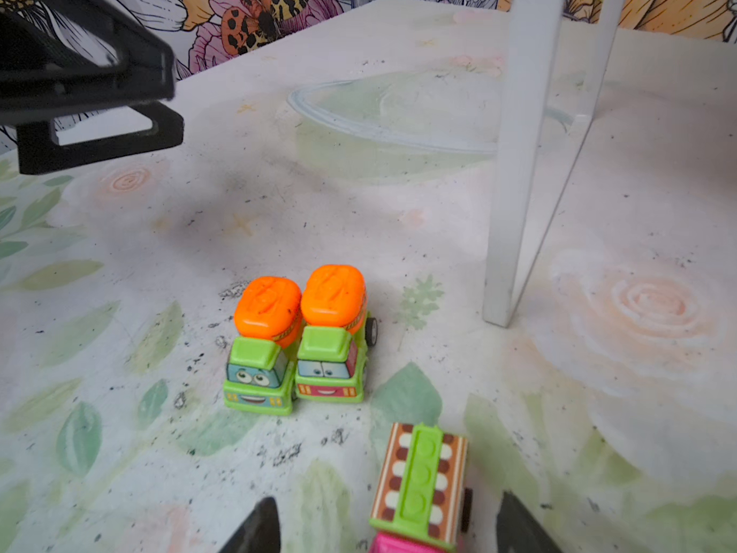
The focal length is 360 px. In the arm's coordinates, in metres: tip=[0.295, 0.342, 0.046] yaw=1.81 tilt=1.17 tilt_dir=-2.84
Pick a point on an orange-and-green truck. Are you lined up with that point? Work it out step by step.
Orange-and-green truck: at (339, 337)
Spot straight below the gripper: (388, 522)
Error right in the picture ≈ -0.019 m
Error up in the picture ≈ 0.061 m
Picture right, in the arm's axes = (cos(yaw), sin(yaw)) = (cos(1.81), sin(1.81)) = (-0.237, 0.972)
Picture up, in the arm's axes = (-sin(yaw), cos(yaw)) = (-0.972, -0.237)
Move = error right · picture right + error up · picture up = -0.019 · (-0.237, 0.972) + 0.061 · (-0.972, -0.237) = (-0.055, -0.033) m
New position = tip + move = (0.295, 0.342) + (-0.055, -0.033) = (0.240, 0.309) m
Distance to move = √((-0.055)² + (-0.033)²) = 0.064 m
Lined up (within 0.02 m)? 0.064 ≥ 0.02, so no
